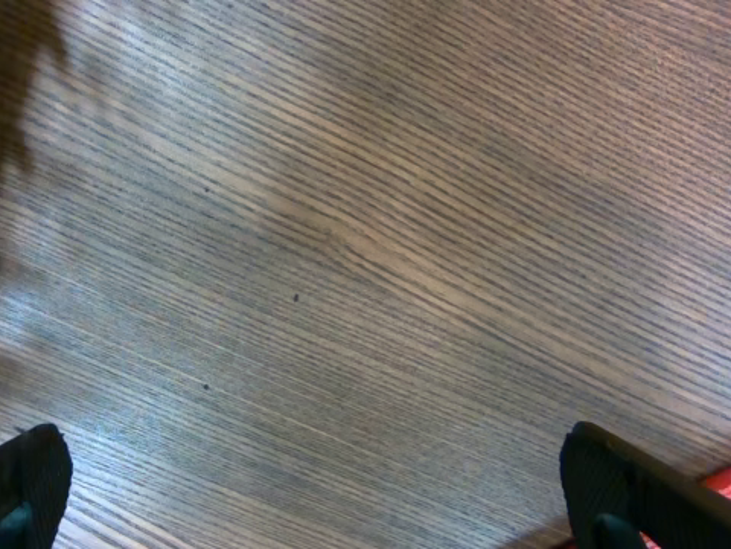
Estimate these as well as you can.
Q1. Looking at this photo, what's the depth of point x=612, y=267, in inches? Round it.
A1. 6 in.

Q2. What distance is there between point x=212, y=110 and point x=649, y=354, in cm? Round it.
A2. 16 cm.

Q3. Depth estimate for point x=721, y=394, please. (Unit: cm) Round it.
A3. 17 cm.

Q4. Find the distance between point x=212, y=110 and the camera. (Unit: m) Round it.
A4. 0.15 m.

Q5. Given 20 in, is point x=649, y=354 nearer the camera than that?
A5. Yes.

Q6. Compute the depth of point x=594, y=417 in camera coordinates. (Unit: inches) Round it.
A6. 7 in.

